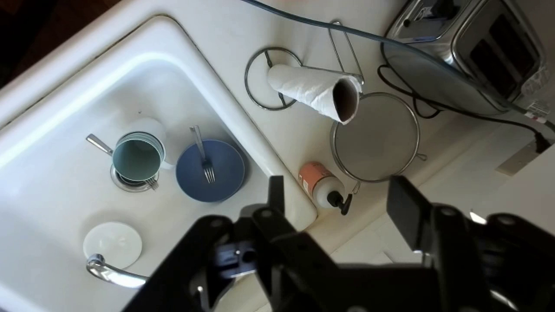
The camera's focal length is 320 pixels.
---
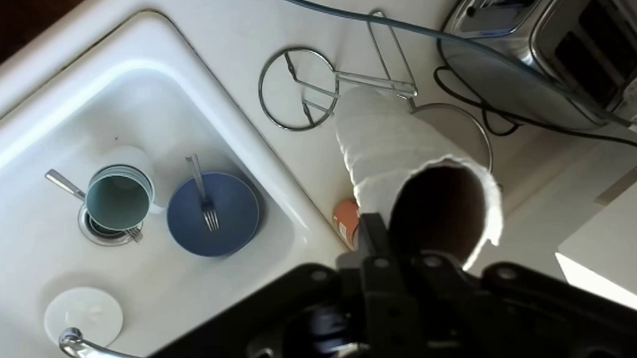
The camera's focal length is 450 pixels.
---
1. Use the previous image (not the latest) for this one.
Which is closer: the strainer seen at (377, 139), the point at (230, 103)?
The point at (230, 103).
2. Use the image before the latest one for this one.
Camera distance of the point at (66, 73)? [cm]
Roughly 54.0 centimeters.
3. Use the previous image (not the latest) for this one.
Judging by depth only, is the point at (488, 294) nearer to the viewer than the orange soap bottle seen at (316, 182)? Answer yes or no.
Yes.
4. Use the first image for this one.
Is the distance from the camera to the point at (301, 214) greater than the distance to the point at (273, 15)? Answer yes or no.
Yes.
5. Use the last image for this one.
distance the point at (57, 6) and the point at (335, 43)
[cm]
Roughly 107.0 centimeters.
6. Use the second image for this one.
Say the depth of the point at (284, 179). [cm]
Roughly 71.9 centimeters.
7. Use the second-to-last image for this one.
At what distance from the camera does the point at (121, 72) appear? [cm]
Roughly 56.3 centimeters.
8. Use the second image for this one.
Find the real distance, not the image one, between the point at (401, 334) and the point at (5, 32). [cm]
Roughly 159.4 centimeters.
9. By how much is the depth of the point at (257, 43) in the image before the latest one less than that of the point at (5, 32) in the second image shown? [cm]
67.9 centimeters.
